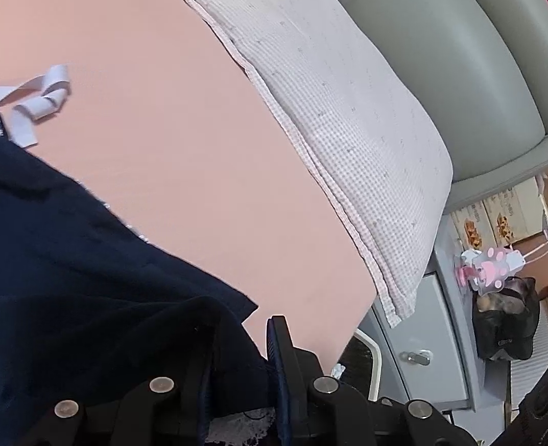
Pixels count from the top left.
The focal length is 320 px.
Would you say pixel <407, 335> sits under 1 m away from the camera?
Yes.
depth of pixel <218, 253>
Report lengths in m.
Around 0.253 m.
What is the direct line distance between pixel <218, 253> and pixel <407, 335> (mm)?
Around 607 mm, point to point.
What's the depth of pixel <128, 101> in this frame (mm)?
About 243 mm.
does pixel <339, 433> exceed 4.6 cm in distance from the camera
Yes.
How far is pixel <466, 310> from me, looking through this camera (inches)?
Its depth is about 25.3 in.
